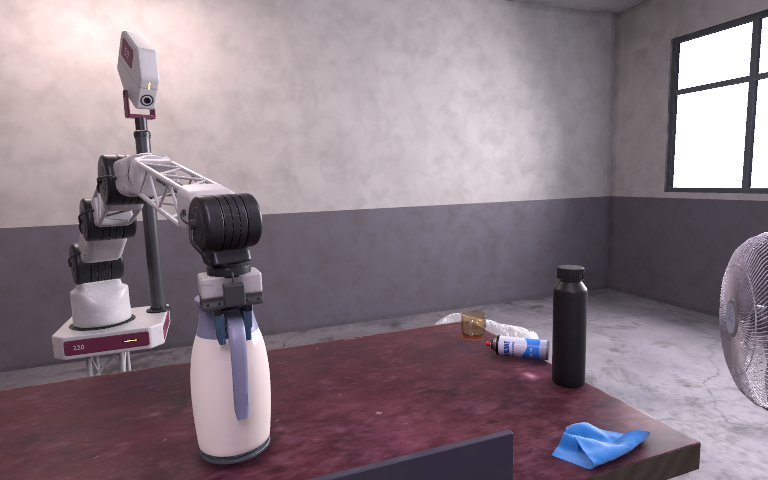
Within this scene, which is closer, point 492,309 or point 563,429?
point 563,429

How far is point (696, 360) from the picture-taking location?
2969mm

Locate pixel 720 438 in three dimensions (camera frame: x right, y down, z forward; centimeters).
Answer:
(150.0, 88.5, 210.3)

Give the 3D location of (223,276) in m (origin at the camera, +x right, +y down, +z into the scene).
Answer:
(-0.254, 0.058, 0.748)

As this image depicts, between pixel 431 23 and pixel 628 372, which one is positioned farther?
pixel 431 23

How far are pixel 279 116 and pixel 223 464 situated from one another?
10.093 feet

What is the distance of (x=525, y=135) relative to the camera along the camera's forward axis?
4.33 meters

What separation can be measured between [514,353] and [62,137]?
126.56 inches

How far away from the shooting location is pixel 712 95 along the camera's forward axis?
3800mm

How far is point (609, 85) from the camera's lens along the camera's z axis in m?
4.61

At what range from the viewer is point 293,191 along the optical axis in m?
3.65

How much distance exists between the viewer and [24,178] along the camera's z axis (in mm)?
3047

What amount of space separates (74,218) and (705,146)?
4819 millimetres

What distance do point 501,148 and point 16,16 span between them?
364.6 centimetres

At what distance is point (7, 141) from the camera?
2995mm

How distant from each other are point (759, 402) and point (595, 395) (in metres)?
0.36

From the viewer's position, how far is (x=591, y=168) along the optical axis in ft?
15.23

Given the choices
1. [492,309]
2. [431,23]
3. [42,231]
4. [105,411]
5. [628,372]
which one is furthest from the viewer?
[492,309]

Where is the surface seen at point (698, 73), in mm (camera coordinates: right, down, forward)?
(2596, -1374, 3894)

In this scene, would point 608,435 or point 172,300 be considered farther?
point 172,300

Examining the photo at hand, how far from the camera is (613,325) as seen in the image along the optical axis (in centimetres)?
369.2

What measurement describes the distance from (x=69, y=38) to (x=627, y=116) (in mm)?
4591

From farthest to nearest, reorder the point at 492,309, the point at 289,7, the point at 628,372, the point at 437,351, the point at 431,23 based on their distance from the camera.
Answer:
1. the point at 492,309
2. the point at 431,23
3. the point at 289,7
4. the point at 628,372
5. the point at 437,351
